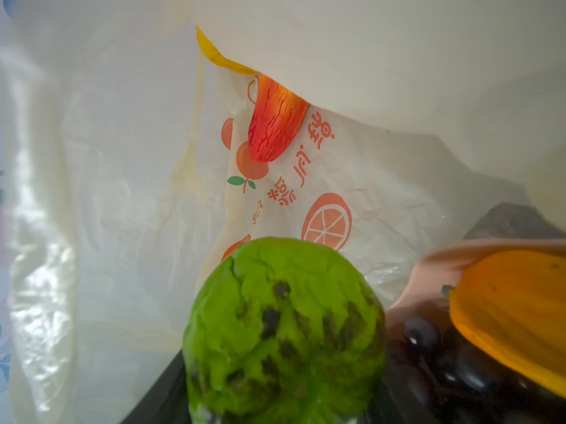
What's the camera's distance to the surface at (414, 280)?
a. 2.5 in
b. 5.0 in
b
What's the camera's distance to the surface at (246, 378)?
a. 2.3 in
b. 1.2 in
a
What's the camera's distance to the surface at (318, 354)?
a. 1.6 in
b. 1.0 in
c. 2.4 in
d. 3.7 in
c
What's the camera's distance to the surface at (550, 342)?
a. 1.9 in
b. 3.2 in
b
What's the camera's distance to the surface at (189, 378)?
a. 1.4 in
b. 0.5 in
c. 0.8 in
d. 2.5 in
d
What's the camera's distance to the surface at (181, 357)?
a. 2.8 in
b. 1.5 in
a
